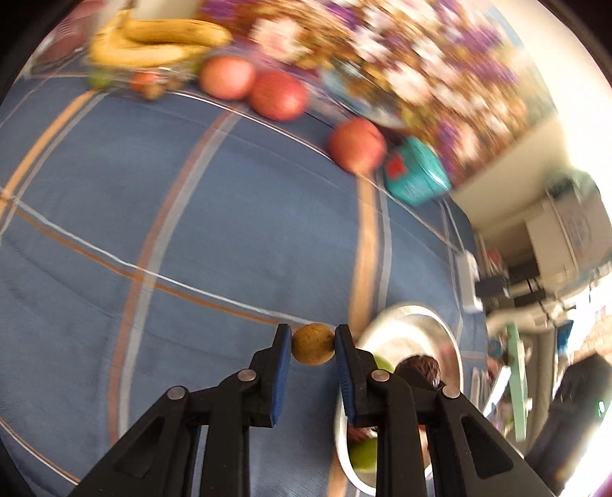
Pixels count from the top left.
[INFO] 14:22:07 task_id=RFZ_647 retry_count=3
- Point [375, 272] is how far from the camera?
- 0.288 m.
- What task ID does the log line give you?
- RFZ_647
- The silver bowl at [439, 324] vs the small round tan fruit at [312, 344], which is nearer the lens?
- The small round tan fruit.
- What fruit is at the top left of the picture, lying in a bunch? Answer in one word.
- Bananas
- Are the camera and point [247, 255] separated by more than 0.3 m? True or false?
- False.
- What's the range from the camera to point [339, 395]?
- 0.210 m.
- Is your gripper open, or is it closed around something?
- Closed on a small round object.
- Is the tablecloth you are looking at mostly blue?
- Yes, mostly blue.
